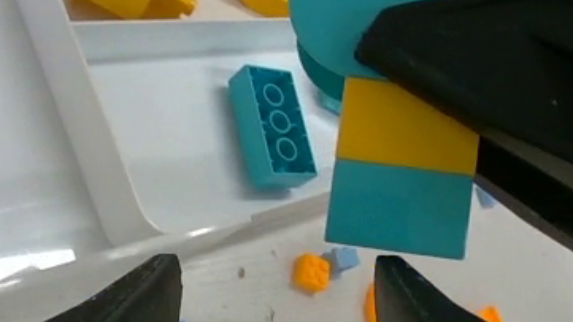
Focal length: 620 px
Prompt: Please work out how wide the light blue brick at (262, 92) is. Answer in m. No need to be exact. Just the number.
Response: 0.04

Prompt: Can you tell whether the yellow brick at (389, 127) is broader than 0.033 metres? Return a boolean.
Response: false

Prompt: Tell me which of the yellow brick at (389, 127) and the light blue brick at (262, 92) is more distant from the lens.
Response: light blue brick

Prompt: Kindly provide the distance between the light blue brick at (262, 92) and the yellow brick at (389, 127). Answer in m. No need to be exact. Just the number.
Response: 0.20

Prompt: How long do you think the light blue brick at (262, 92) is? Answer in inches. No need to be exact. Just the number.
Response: 3

